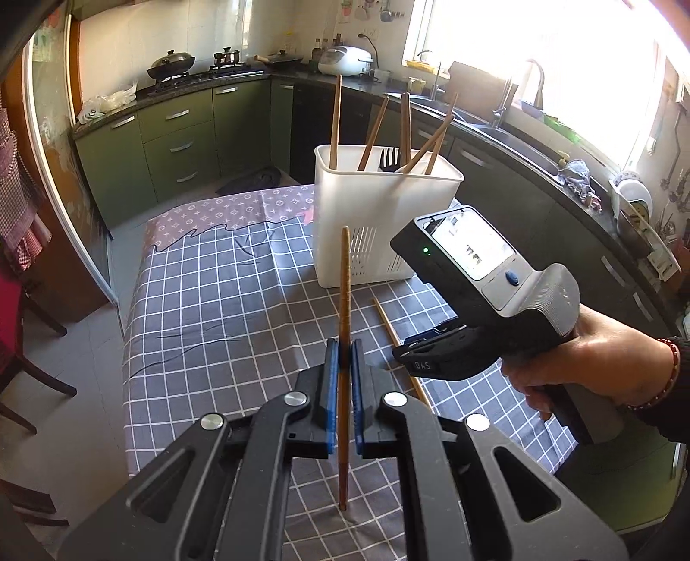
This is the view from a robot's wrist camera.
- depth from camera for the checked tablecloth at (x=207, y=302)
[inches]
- Around 11.3 in
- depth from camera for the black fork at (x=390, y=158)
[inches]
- Around 10.3 in
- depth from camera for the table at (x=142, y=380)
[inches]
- Around 8.3 in
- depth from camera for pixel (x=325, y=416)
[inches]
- Around 3.0 in
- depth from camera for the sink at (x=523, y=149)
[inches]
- Around 33.9 in
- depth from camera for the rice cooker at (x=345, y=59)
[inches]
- Around 44.8 in
